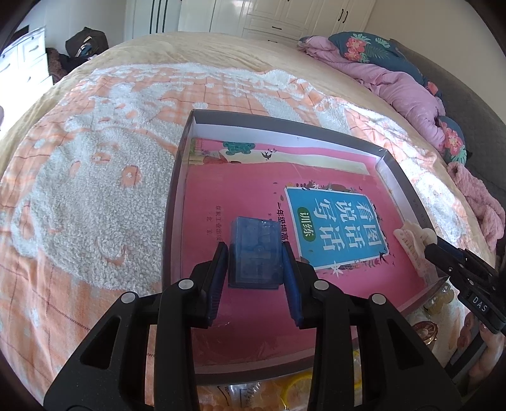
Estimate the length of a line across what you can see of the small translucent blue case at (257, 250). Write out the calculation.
Real span: about 4.2 cm
Edge pixels: (255, 289), (259, 219)
Apparent span = sqrt((259 - 255)^2 + (289 - 219)^2) = 70 px
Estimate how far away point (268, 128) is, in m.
0.217
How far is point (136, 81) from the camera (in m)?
0.289
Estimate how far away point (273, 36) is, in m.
1.763
